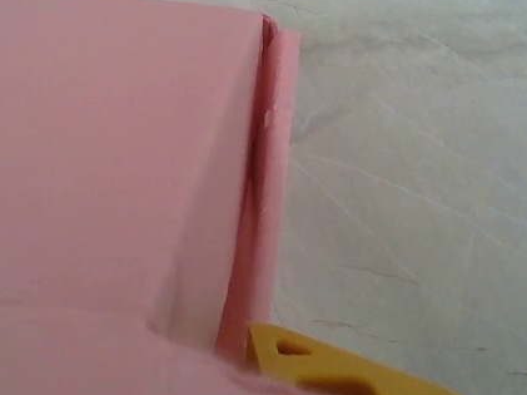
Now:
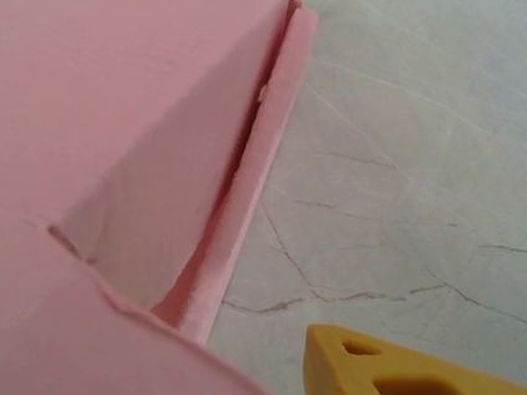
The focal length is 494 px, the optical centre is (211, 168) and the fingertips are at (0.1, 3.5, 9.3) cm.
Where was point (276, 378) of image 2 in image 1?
out of view
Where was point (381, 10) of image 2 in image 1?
[395, 109]
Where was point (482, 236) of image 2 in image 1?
[511, 362]
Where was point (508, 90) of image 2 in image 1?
[526, 202]
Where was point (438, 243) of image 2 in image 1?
[466, 370]
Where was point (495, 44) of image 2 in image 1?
[509, 151]
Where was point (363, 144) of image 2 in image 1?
[385, 257]
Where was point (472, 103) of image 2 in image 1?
[491, 214]
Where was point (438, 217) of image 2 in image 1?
[465, 340]
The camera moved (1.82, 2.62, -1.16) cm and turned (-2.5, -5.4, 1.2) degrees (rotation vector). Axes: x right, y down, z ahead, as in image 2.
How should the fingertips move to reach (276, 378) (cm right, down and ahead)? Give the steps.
Same point in image 1: out of view, so can't triangulate
Estimated depth ≈ 13.2 cm
Right of the camera = (x - centre x) · depth / focal length = (276 - 211) · 13.2 / 494 = 1.7 cm
Down from the camera = (y - centre y) · depth / focal length = (378 - 168) · 13.2 / 494 = 5.6 cm
Offset = (right, down, depth) - fingertips = (1.7, 5.6, 13.2) - (0.1, 3.5, 9.3) = (1.6, 2.1, 3.9) cm
Between the fingers? no
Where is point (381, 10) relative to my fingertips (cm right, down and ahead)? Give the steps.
Same point in image 1: (395, 109)
Lens distortion: small
Corrected for the turn = (395, 109) rotated by (2.5, 5.4, -1.2) degrees = (450, 80)
Disparity in y = 80 - 10 = 70 px
Pixels from centre = 80 - 168 = -88 px
Depth = (focal length · move down - pixels from centre · move ahead) / disparity = (494 · 2.62 - (-88) · (-1.16)) / 70 = (1294.28 - 102.08) / 70 = 1192.2 / 70 = 17.0 cm
Right of the camera = (x - centre x) · depth / focal length = (381 - 211) · 17.0 / 494 = 5.9 cm
Down from the camera = (y - centre y) · depth / focal length = (10 - 168) · 17.0 / 494 = -5.4 cm
Offset = (right, down, depth) - fingertips = (5.9, -5.4, 17.0) - (0.1, 3.5, 9.3) = (5.8, -8.9, 7.7) cm
Between the fingers? no
